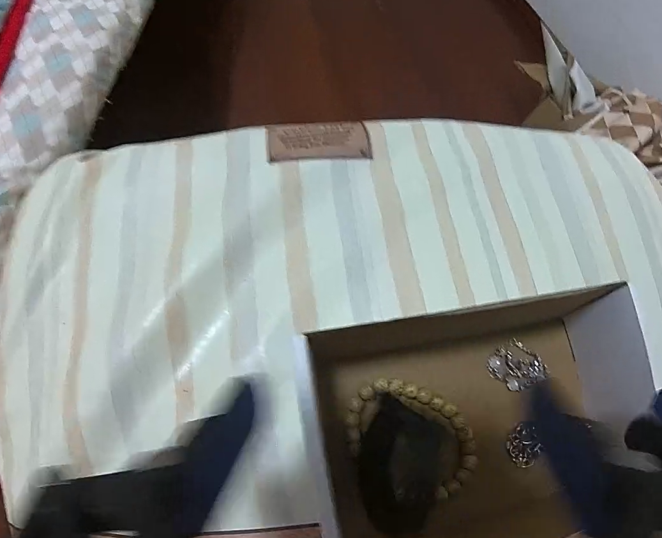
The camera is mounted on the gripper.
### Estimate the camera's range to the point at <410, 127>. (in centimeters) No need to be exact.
The camera is 29 cm from the point at <410, 127>.

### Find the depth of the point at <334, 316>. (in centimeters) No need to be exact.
The camera is 23 cm from the point at <334, 316>.

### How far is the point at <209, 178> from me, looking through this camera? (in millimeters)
Depth: 265 mm.

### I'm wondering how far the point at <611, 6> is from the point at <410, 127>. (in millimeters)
roughly 984 mm

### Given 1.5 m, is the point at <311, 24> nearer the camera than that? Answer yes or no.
Yes.

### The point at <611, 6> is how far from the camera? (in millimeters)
About 671 mm from the camera.

